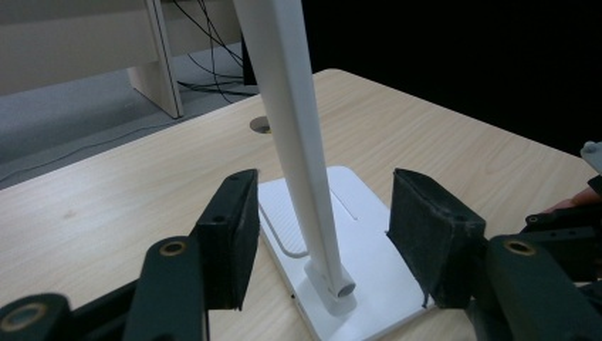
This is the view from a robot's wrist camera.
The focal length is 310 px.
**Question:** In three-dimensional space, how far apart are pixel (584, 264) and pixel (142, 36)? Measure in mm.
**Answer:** 1624

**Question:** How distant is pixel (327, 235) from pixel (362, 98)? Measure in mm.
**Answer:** 400

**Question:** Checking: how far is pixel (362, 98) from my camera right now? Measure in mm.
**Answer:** 518

